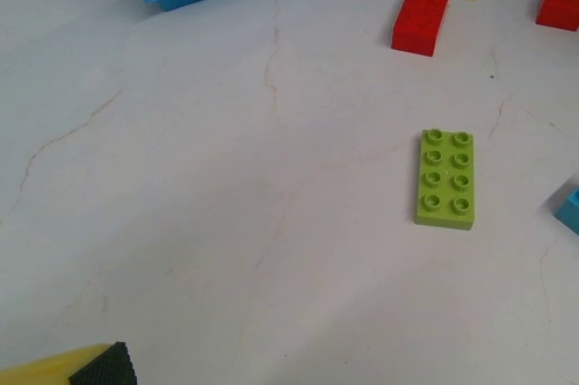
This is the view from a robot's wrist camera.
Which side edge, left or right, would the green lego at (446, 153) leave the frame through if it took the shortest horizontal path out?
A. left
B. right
B. right
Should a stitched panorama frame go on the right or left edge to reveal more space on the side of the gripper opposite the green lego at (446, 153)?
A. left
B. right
A. left
